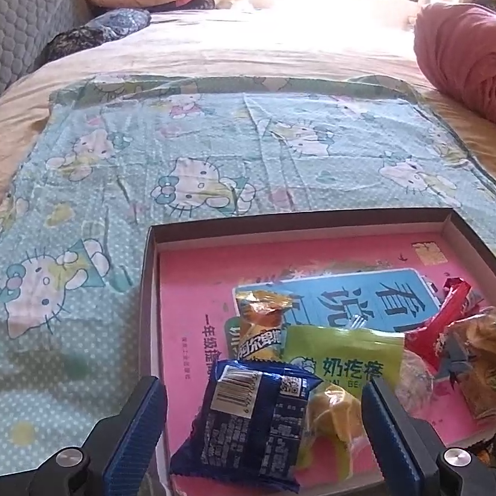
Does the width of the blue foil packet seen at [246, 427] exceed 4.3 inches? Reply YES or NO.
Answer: NO
